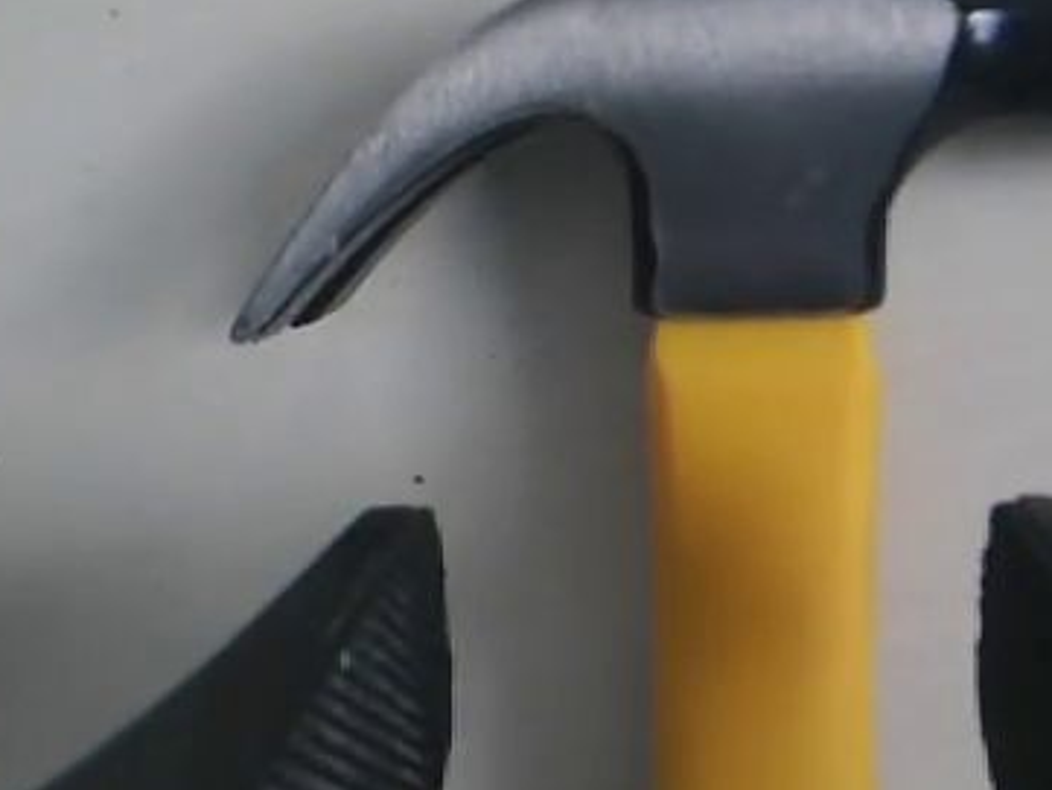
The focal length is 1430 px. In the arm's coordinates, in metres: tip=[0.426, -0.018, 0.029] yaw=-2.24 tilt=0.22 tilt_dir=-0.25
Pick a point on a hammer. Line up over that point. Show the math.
Hammer: pixel (762, 325)
Where the gripper would land: (737, 487)
Offset right in the picture ≈ 0.002 m
Offset up in the picture ≈ 0.017 m
Picture right, in the arm's axes = (cos(yaw), sin(yaw)) = (cos(-2.24), sin(-2.24)) = (-0.620, -0.784)
Picture up, in the arm's axes = (-sin(yaw), cos(yaw)) = (0.784, -0.620)
Move = offset right × picture right + offset up × picture up = 0.002 × (-0.620, -0.784) + 0.017 × (0.784, -0.620) = (0.012, -0.012) m
Target = tip + move = (0.426, -0.018) + (0.012, -0.012) = (0.438, -0.030) m
Distance to move = √(0.012² + (-0.012)²) = 0.017 m
Already lined up (within 0.02 m)? 0.017 < 0.02, so yes
